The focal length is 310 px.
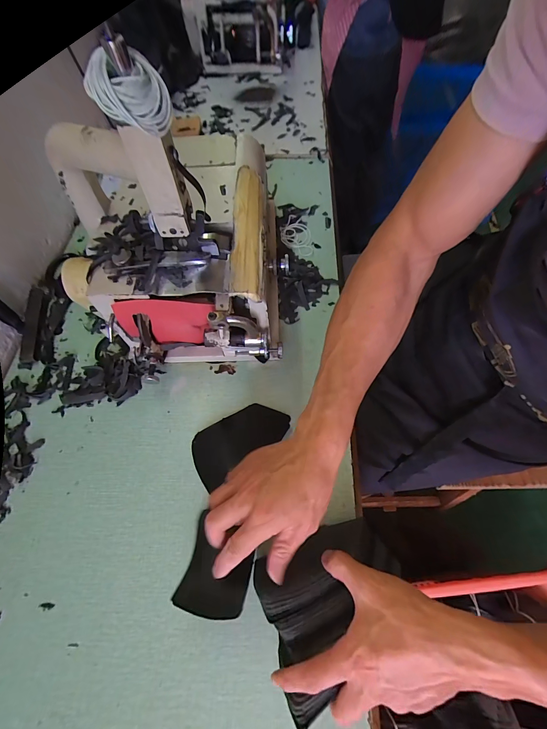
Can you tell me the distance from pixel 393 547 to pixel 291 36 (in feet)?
6.38

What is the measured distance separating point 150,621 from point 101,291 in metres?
0.39

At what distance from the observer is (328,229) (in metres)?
0.64

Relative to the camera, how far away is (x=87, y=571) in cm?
37.3

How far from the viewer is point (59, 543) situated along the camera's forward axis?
38.9 cm

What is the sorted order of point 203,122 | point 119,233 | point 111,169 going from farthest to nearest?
1. point 203,122
2. point 119,233
3. point 111,169

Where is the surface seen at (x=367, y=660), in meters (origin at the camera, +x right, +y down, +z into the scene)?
(0.074, 0.233, 0.240)

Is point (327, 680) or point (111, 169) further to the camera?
point (111, 169)

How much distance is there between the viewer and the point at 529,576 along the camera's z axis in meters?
0.72

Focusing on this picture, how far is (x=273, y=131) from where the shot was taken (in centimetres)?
89.4

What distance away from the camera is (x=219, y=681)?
323mm

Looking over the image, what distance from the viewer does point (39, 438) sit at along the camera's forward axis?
0.46 metres

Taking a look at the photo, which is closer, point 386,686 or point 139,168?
point 386,686

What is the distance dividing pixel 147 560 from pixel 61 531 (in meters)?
0.12

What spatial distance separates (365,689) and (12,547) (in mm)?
433

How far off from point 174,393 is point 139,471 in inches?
4.76

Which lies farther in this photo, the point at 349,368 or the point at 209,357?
the point at 209,357

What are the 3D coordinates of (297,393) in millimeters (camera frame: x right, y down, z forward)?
(36, 44, 467)

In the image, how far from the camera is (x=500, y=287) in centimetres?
24.9

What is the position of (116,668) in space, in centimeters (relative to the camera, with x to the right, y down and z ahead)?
(-17.0, 33.0, 33.2)

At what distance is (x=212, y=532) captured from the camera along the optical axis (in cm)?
29.7

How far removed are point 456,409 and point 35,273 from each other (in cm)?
76.7

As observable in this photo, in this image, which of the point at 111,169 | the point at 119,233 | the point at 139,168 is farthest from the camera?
the point at 119,233
